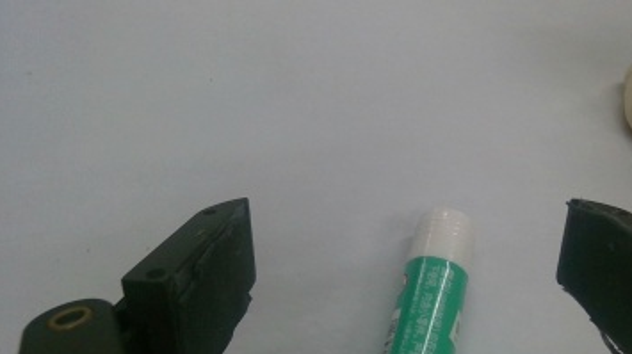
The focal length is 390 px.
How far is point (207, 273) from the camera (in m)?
0.07
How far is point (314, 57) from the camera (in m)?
0.24
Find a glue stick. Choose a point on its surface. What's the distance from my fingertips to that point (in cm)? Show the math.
Where the fingertips would meet: pixel (401, 235), depth ≈ 11.2 cm
Glue stick: pixel (424, 321), depth ≈ 13.3 cm
Ahead = object depth - fingertip depth = 13.3 - 11.2 = 2.1 cm
Right of the fingertips ≈ 1.0 cm
Down from the fingertips ≈ 3.1 cm
Total distance = √(ahead² + right² + down²) = √(2.1² + 1.0² + 3.1²) = 3.9 cm
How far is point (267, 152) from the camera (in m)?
0.19
